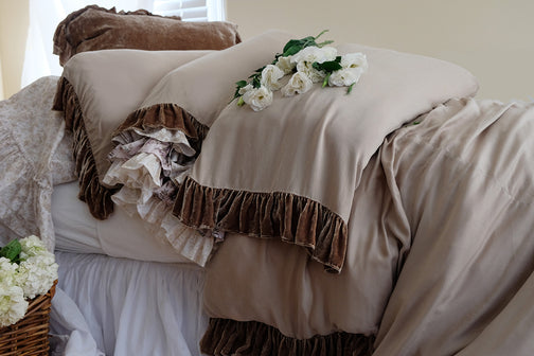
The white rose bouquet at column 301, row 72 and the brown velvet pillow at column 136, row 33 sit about 0.95 m from each other.
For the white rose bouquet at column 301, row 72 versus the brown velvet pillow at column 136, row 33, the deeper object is the brown velvet pillow.
